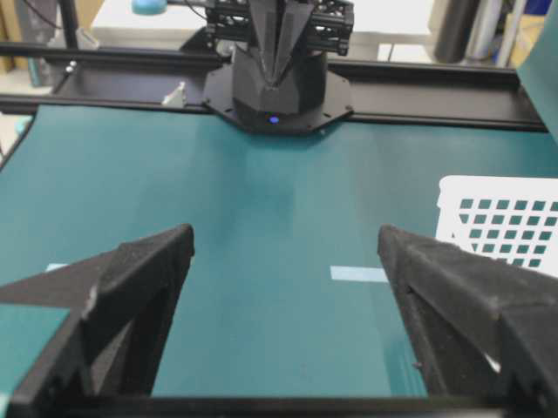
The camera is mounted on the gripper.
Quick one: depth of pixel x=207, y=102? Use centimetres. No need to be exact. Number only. 76
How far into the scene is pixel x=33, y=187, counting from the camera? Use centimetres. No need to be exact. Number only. 62
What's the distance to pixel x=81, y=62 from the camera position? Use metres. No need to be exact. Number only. 0.88
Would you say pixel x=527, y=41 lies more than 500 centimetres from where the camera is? no
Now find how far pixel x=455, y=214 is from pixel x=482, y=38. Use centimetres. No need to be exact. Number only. 254
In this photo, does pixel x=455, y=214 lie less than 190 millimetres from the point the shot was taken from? no
